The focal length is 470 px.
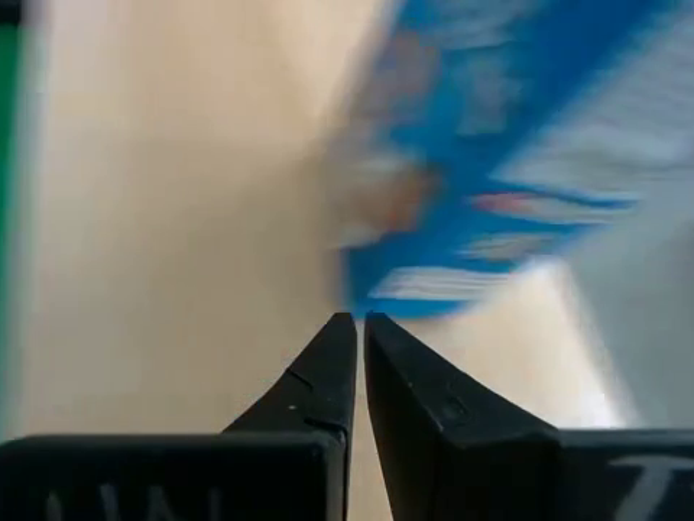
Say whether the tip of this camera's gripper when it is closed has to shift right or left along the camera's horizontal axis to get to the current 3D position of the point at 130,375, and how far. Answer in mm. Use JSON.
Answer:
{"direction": "left", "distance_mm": 62}

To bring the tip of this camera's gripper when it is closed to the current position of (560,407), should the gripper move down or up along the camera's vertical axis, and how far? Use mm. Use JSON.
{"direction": "down", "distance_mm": 31}

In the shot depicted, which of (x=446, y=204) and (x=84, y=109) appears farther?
(x=84, y=109)

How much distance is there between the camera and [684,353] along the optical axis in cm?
157.6

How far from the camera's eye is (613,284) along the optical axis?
63.72 inches

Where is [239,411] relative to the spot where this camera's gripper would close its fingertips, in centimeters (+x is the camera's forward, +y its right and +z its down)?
(1.8, -3.4, 2.3)

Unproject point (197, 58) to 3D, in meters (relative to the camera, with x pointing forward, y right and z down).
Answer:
(0.183, -0.060, -0.080)

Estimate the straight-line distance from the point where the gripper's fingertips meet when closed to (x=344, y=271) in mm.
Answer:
52

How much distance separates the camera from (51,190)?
13.8cm

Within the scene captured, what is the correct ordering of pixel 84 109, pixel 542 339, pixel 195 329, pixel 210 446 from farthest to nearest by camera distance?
1. pixel 542 339
2. pixel 84 109
3. pixel 195 329
4. pixel 210 446

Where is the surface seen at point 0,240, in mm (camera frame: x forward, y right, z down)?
(261, -202, -11)

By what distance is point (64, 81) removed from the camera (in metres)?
0.158

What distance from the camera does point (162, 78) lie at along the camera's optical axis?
6.80 inches

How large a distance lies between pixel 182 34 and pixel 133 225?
0.093 m

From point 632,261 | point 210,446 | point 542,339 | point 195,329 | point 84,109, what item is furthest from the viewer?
point 632,261

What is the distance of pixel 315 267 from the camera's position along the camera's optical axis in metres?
0.158

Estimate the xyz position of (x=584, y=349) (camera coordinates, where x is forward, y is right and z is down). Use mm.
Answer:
(180, 89, 33)

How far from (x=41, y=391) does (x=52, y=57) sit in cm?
11.9

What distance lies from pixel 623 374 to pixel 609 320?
0.172 metres

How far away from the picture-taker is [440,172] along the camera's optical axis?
116 mm

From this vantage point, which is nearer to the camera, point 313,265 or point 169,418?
point 169,418

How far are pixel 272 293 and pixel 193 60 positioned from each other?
103 millimetres

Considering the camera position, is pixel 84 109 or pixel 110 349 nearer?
pixel 110 349

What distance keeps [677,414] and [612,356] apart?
0.245 m

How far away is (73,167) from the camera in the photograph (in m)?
0.144

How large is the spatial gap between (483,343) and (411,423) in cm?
10.3

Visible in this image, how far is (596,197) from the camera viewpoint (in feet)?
0.363
